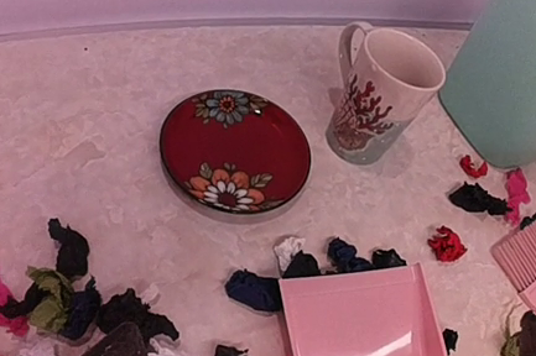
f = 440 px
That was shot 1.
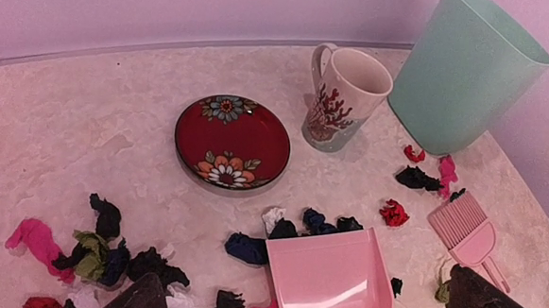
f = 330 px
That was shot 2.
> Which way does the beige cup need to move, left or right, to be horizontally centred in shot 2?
left
